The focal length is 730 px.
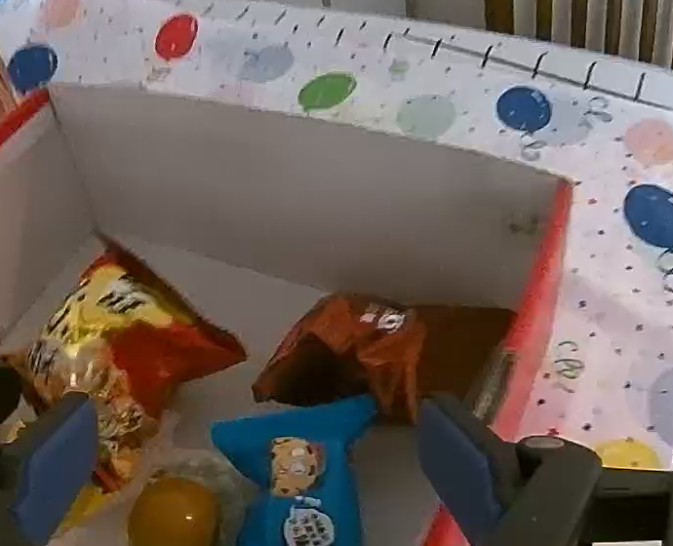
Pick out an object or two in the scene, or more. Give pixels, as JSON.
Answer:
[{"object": "clear wrapper", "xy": [175, 524]}]

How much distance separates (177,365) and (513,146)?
0.854 ft

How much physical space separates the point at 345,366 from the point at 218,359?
56 millimetres

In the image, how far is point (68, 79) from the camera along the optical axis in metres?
0.564

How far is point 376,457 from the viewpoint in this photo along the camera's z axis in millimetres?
311

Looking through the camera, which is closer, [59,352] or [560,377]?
[59,352]

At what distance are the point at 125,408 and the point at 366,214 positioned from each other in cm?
13.7

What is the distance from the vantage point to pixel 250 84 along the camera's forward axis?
0.534 m

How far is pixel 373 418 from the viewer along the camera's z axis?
11.85 inches

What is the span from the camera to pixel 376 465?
1.013 ft

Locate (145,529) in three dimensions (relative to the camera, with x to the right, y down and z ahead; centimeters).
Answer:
(-7.5, 10.5, 27.4)

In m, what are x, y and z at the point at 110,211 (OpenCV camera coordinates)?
(-0.134, -0.036, 0.417)

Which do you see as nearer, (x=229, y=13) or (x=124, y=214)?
(x=124, y=214)

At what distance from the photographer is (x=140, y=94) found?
0.345 meters

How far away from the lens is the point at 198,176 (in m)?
0.366

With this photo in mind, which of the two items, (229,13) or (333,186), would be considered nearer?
(333,186)

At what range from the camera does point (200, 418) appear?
33.4cm

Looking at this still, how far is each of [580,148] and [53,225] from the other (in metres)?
0.327
